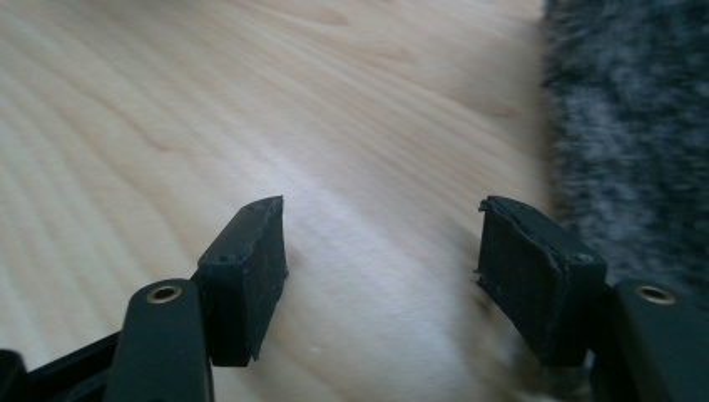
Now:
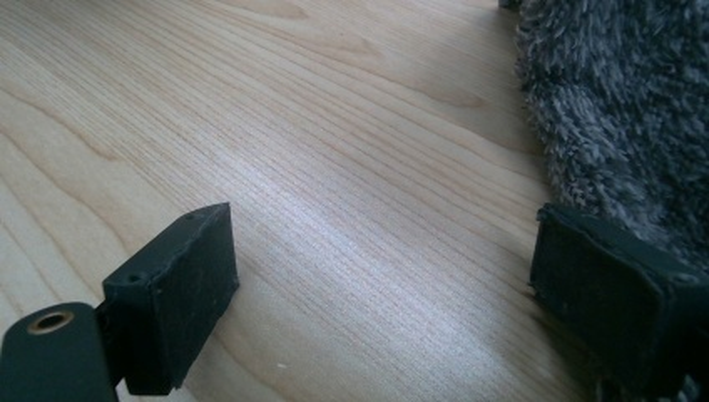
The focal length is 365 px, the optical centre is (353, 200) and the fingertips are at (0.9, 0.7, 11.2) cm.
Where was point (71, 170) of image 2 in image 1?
[127, 158]
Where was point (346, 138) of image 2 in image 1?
[382, 140]
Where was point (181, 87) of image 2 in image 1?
[228, 86]
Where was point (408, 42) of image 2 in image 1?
[445, 51]
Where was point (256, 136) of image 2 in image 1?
[297, 135]
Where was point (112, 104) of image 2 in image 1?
[166, 99]
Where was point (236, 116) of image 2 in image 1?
[279, 115]
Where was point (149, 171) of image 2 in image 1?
[198, 163]
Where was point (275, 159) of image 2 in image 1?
[314, 158]
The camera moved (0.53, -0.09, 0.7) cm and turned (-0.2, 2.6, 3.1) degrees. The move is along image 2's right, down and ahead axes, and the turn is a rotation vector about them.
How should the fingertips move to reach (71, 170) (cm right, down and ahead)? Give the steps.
Same point in image 1: (127, 158)
Lens distortion: small
With the camera's turn undone = (127, 158) rotated by (0.2, -2.6, -3.1) degrees = (101, 169)
Disparity in x = 101 − 71 = 30 px
Pixels from centre = 101 − 353 = -252 px
Depth = (focal length × move right − pixels from centre × move ahead) ÷ disparity = (365 × 0.53 − (-252) × 0.7) ÷ 30 = (193.45 − (-176.4)) ÷ 30 = 369.85 ÷ 30 = 12.3 cm
Right of the camera = (x − centre x) × depth ÷ focal length = (71 − 353) × 12.3 ÷ 365 = -9.5 cm
Down from the camera = (y − centre y) × depth ÷ focal length = (170 − 200) × 12.3 ÷ 365 = -1.0 cm
From the fingertips = (right, down, depth) − fingertips = (-9.5, -1.0, 12.3) − (0.9, 0.7, 11.2) = (-10.4, -1.7, 1.1) cm
Would the fingertips close on that exact spot? no
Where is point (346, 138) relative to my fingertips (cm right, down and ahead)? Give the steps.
Same point in image 1: (382, 140)
Lens distortion: small
With the camera's turn undone = (382, 140) rotated by (0.2, -2.6, -3.1) degrees = (362, 138)
Disparity in x = 362 − 346 = 16 px
Pixels from centre = 362 − 353 = 9 px
Depth = (focal length × move right − pixels from centre × move ahead) ÷ disparity = (365 × 0.53 − 9 × 0.7) ÷ 16 = (193.45 − 6.3) ÷ 16 = 187.15 ÷ 16 = 11.7 cm
Right of the camera = (x − centre x) × depth ÷ focal length = (346 − 353) × 11.7 ÷ 365 = -0.2 cm
Down from the camera = (y − centre y) × depth ÷ focal length = (138 − 200) × 11.7 ÷ 365 = -2.0 cm
From the fingertips = (right, down, depth) − fingertips = (-0.2, -2.0, 11.7) − (0.9, 0.7, 11.2) = (-1.1, -2.7, 0.5) cm
Would the fingertips close on that exact spot? no
